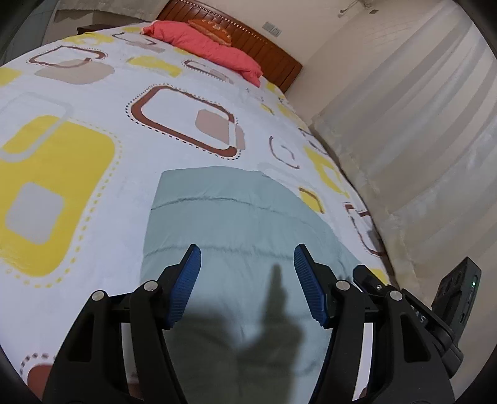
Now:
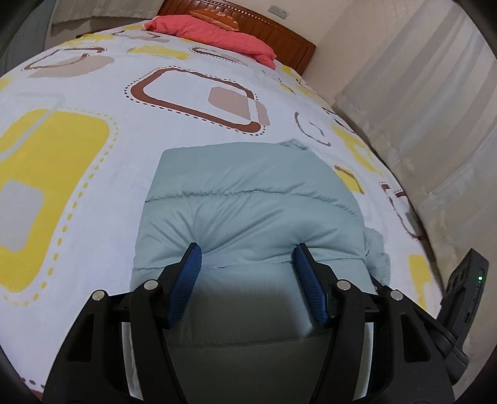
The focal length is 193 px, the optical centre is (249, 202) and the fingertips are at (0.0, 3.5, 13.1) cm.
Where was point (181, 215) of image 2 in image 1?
[181, 223]
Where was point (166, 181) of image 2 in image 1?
[168, 193]
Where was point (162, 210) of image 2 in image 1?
[165, 217]
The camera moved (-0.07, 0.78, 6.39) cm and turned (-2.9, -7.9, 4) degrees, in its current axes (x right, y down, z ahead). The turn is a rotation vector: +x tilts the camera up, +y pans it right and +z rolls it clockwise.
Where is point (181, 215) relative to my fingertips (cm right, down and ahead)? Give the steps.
In image 1: (181, 223)
Lens distortion: too large to triangulate
Depth by eye ≈ 12.3 cm
Right of the camera ≈ -4.5 cm
Down from the camera ≈ 0.9 cm
From the fingertips = (right, down, depth) - fingertips = (-4.5, 0.9, 12.3) - (0.0, 3.5, 13.1) = (-4.5, -2.6, -0.8) cm
Between the fingers? no
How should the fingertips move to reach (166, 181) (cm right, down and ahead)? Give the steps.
In image 1: (168, 193)
Lens distortion: too large to triangulate
Depth by eye ≈ 14.1 cm
Right of the camera ≈ -6.5 cm
Down from the camera ≈ -1.6 cm
From the fingertips = (right, down, depth) - fingertips = (-6.5, -1.6, 14.1) - (0.0, 3.5, 13.1) = (-6.5, -5.1, 1.0) cm
Between the fingers? no
